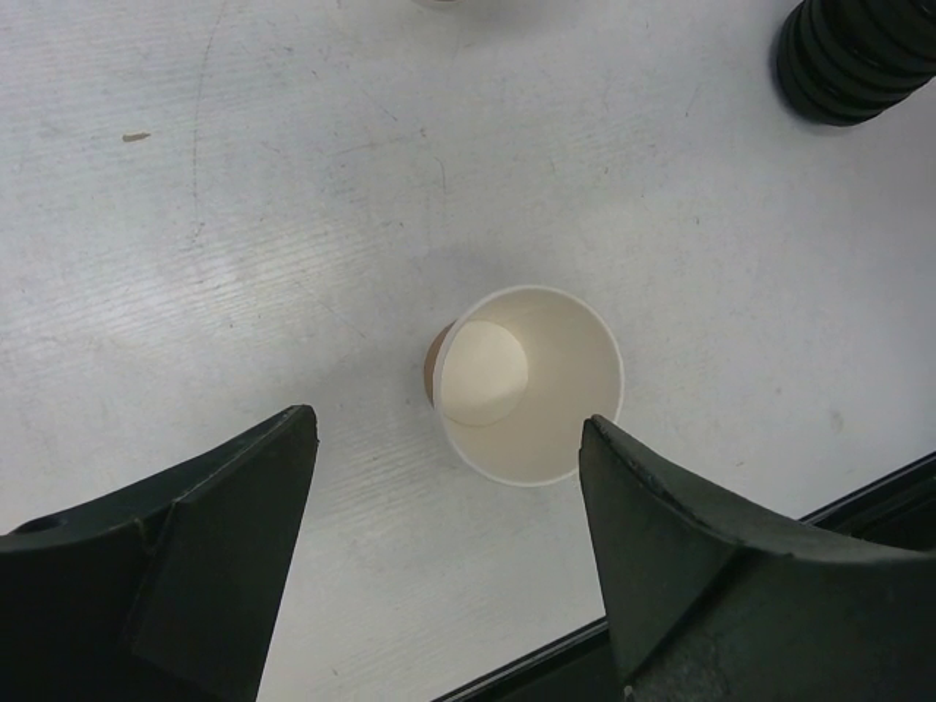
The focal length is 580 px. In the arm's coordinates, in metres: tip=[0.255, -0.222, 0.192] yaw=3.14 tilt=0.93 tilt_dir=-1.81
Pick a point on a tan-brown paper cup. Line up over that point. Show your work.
Tan-brown paper cup: pixel (528, 364)
Where the gripper would land: (367, 390)
Gap right in the image ≈ 0.095 m
Gap up in the image ≈ 0.014 m
Image right, in the arm's axes = (cos(yaw), sin(yaw)) = (cos(3.14), sin(3.14)) = (-1.000, 0.002)
Image up, in the arm's axes = (-sin(yaw), cos(yaw)) = (-0.002, -1.000)
Move = gap right × image right + gap up × image up = 0.095 × (-1.000, 0.002) + 0.014 × (-0.002, -1.000) = (-0.095, -0.014) m
New position = tip + move = (0.255, -0.222) + (-0.095, -0.014) = (0.160, -0.236) m
Distance to move = √((-0.095)² + (-0.014)²) = 0.096 m
Lined up already (within 0.02 m)? 0.096 ≥ 0.02, so no
